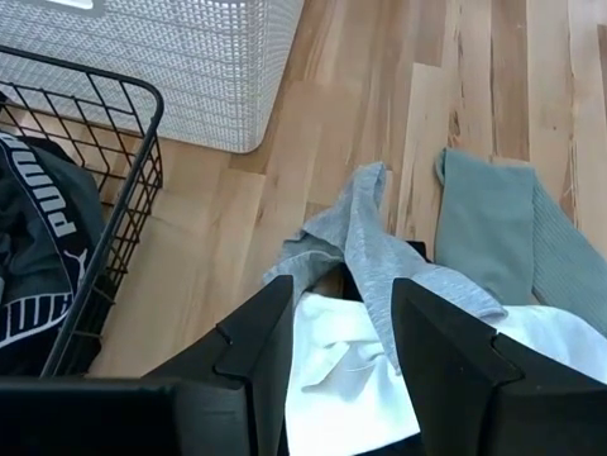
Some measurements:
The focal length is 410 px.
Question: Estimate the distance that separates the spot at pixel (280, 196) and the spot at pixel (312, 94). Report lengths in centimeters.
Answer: Close to 12.7cm.

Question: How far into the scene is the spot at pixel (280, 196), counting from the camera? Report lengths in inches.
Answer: The spot at pixel (280, 196) sits about 15.6in away.

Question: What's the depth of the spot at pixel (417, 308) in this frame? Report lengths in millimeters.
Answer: Close to 85mm.

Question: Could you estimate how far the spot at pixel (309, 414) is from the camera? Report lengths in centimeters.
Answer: 27.6cm, roughly.

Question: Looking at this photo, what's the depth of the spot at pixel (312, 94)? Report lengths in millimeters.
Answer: It's roughly 442mm from the lens.

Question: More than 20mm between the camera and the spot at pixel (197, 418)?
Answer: Yes

